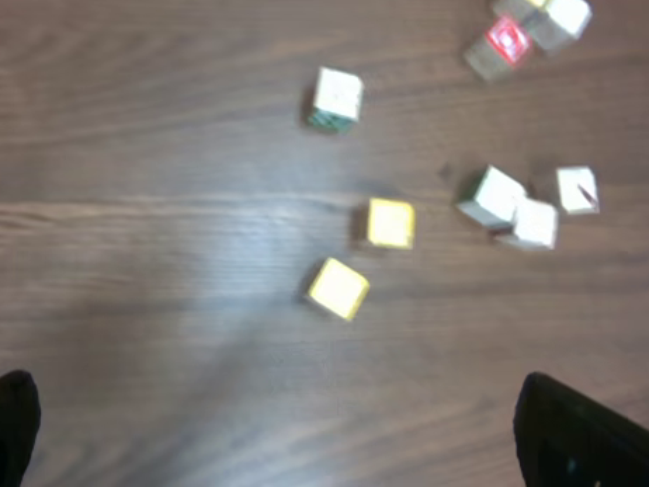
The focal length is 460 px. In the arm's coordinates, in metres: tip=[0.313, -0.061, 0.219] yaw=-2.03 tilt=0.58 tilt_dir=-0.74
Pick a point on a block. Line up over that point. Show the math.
Block: at (339, 289)
Spot straight below the gripper: (209, 314)
Offset right in the image: about 0.082 m
Offset up in the image: about 0.018 m
Image right, in the arm's axes = (cos(yaw), sin(yaw)) = (cos(-2.03), sin(-2.03)) = (-0.443, -0.896)
Image up, in the arm's axes = (-sin(yaw), cos(yaw)) = (0.896, -0.443)
Move = offset right * image right + offset up * image up = 0.082 * (-0.443, -0.896) + 0.018 * (0.896, -0.443) = (-0.020, -0.081) m
Goal = tip + move = (0.313, -0.061) + (-0.020, -0.081) = (0.293, -0.142) m
Length of the move = sqrt((-0.020)^2 + (-0.081)^2) = 0.083 m
Lined up before moving (within 0.02 m)? 0.083 >= 0.02, so no
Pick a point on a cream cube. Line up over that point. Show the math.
Cream cube: at (495, 192)
Spot straight below the gripper: (209, 314)
Offset right in the image: about 0.201 m
Offset up in the image: about 0.088 m
Image right, in the arm's axes = (cos(yaw), sin(yaw)) = (cos(-2.03), sin(-2.03)) = (-0.443, -0.896)
Image up, in the arm's axes = (-sin(yaw), cos(yaw)) = (0.896, -0.443)
Move = offset right * image right + offset up * image up = 0.201 * (-0.443, -0.896) + 0.088 * (0.896, -0.443) = (-0.010, -0.219) m
Goal = tip + move = (0.313, -0.061) + (-0.010, -0.219) = (0.303, -0.280) m
Length of the move = sqrt((-0.010)^2 + (-0.219)^2) = 0.219 m
Lined up before moving (within 0.02 m)? 0.219 >= 0.02, so no
